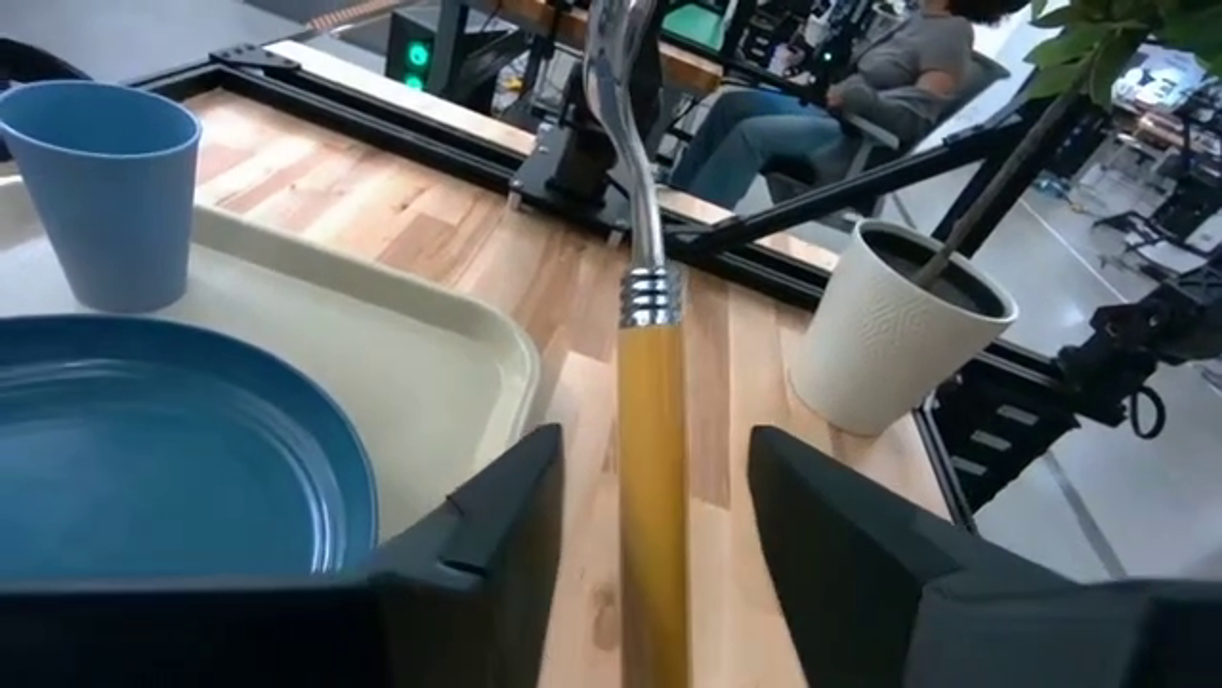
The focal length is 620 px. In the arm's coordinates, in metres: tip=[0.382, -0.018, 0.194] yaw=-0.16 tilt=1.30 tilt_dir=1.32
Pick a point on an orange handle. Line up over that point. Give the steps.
Orange handle: pixel (650, 480)
Going straight down, the gripper lands: below the picture
Offset right in the picture ~ -0.007 m
Offset up in the picture ~ -0.011 m, after correcting for the viewing angle (in raw pixels, the point is above the landing spot)
Picture right, in the arm's axes = (cos(yaw), sin(yaw)) = (cos(-0.16), sin(-0.16)) = (0.987, -0.159)
Picture up, in the arm's axes = (-sin(yaw), cos(yaw)) = (0.159, 0.987)
Move = offset right * picture right + offset up * picture up = -0.007 * (0.987, -0.159) + (-0.011) * (0.159, 0.987) = (-0.009, -0.010) m
Target = tip + move = (0.382, -0.018) + (-0.009, -0.010) = (0.373, -0.028) m
Length of the move = sqrt((-0.009)**2 + (-0.010)**2) = 0.013 m
Already lined up (within 0.02 m)? 0.013 < 0.02, so yes
